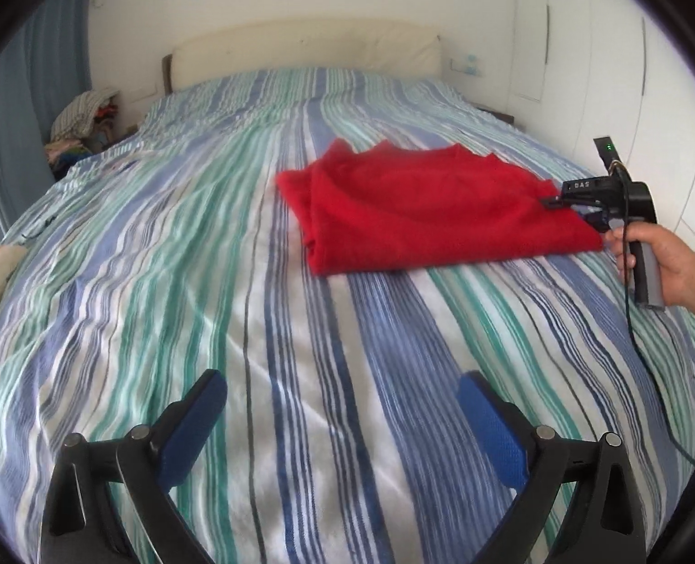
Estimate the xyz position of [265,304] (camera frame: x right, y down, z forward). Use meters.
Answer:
(-0.056, 0.015, 0.187)

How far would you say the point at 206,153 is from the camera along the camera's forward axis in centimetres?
47.1

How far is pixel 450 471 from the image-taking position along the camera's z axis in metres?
0.109

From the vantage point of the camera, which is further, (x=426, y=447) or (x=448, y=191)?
(x=448, y=191)

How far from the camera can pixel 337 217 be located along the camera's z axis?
9.23 inches

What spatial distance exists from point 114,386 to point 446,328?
229mm

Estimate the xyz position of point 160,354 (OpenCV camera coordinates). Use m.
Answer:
(-0.122, 0.046, 0.150)

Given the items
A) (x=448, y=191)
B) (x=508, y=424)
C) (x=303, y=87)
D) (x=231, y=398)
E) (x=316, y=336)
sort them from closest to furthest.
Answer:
1. (x=508, y=424)
2. (x=231, y=398)
3. (x=316, y=336)
4. (x=448, y=191)
5. (x=303, y=87)

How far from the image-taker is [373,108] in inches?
35.86

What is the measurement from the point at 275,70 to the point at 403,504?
1.672 meters

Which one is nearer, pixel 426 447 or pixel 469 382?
pixel 469 382

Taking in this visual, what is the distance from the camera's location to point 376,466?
0.114 meters

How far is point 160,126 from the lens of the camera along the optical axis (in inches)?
38.43

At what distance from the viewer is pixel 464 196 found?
271mm

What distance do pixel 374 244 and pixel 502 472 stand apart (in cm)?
17.9

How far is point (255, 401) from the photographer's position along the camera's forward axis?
136mm

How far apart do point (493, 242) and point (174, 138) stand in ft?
3.043

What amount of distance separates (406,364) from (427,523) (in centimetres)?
9.3

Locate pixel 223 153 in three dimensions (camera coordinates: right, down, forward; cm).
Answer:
(-23.1, -24.5, 45.5)

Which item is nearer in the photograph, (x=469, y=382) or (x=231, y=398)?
(x=469, y=382)

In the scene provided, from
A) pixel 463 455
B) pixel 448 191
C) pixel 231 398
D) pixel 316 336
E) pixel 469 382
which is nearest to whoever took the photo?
pixel 469 382

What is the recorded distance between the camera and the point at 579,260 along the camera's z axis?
23.9cm

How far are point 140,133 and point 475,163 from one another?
141.2cm
